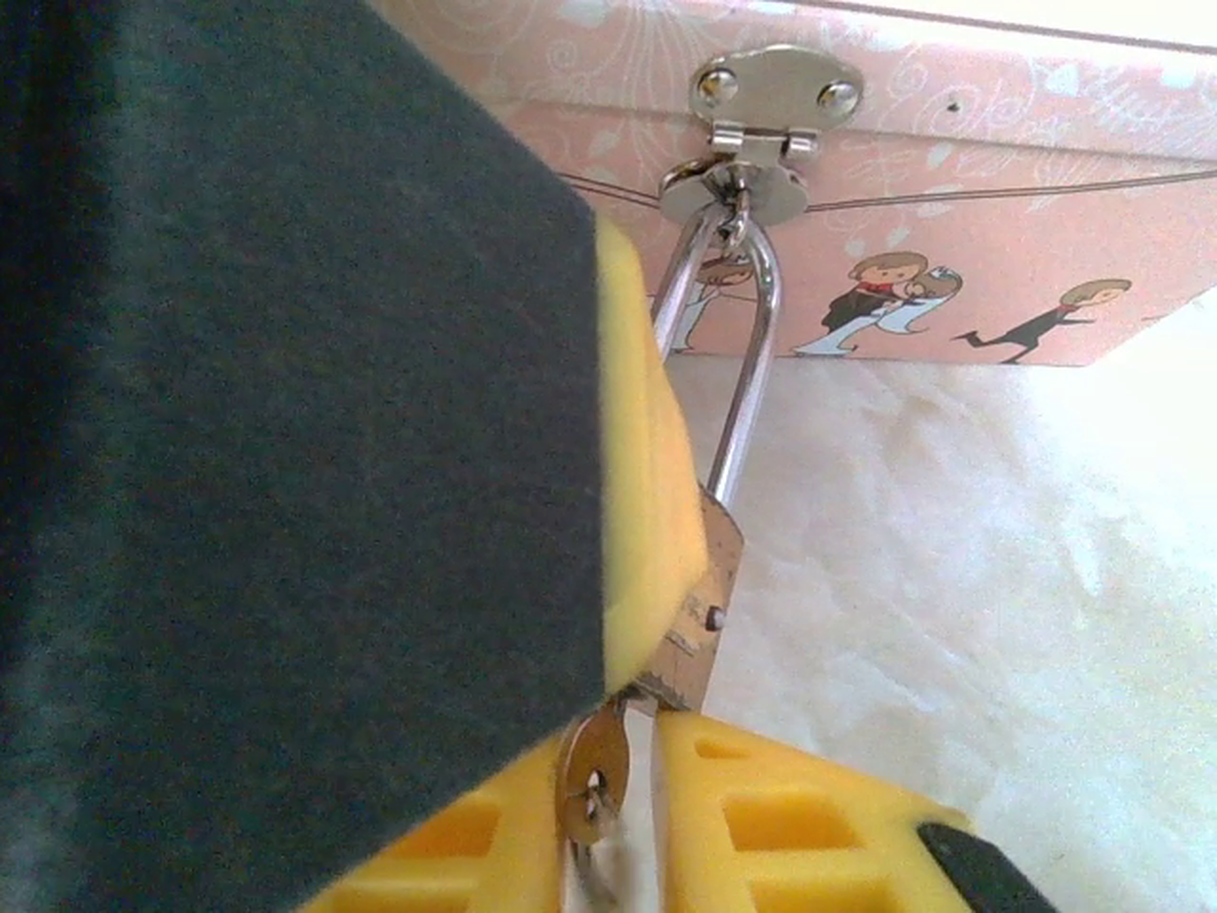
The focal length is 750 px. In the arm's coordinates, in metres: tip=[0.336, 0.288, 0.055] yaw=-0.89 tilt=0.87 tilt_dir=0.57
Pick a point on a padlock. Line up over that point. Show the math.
Padlock: at (698, 613)
Spot straight below the gripper: (620, 738)
Error right in the image ≈ 0.007 m
Error up in the image ≈ 0.014 m
Image right, in the arm's axes = (cos(yaw), sin(yaw)) = (cos(-0.89), sin(-0.89)) = (0.629, -0.777)
Image up, in the arm's axes = (-sin(yaw), cos(yaw)) = (0.777, 0.629)
Move = error right × image right + error up × image up = 0.007 × (0.629, -0.777) + 0.014 × (0.777, 0.629) = (0.015, 0.003) m
Target = tip + move = (0.336, 0.288) + (0.015, 0.003) = (0.351, 0.291) m
Length of the move = √(0.015² + 0.003²) = 0.015 m
Lined up already (within 0.02 m)? 0.015 < 0.02, so yes
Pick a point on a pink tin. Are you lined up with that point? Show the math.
Pink tin: at (989, 229)
Spot straight below the gripper: (620, 738)
Error right in the image ≈ 0.063 m
Error up in the image ≈ 0.081 m
Image right, in the arm's axes = (cos(yaw), sin(yaw)) = (cos(-0.89), sin(-0.89)) = (0.629, -0.777)
Image up, in the arm's axes = (-sin(yaw), cos(yaw)) = (0.777, 0.629)
Move = error right × image right + error up × image up = 0.063 × (0.629, -0.777) + 0.081 × (0.777, 0.629) = (0.103, 0.002) m
Target = tip + move = (0.336, 0.288) + (0.103, 0.002) = (0.439, 0.290) m
Length of the move = √(0.103² + 0.002²) = 0.103 m
Lined up (within 0.02 m)? 0.103 ≥ 0.02, so no
